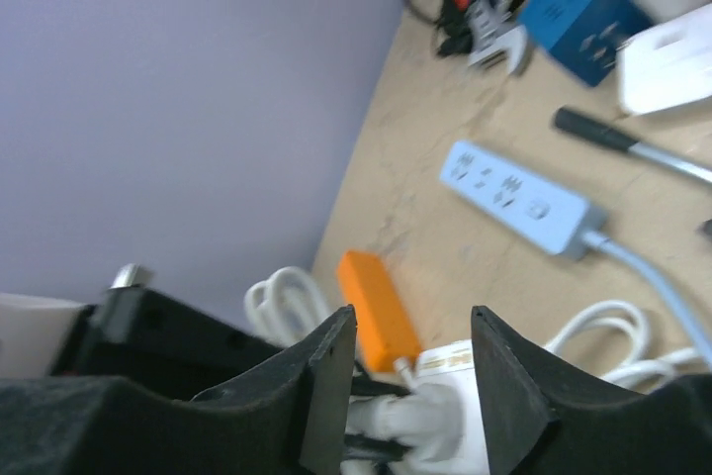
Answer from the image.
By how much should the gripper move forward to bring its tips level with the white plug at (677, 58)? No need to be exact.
~0.17 meters
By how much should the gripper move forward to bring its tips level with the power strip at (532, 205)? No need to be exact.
~0.15 meters
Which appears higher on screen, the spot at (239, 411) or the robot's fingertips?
The robot's fingertips
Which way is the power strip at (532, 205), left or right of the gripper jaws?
Right
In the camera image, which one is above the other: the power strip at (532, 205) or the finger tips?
The power strip at (532, 205)
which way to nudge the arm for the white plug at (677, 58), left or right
Right
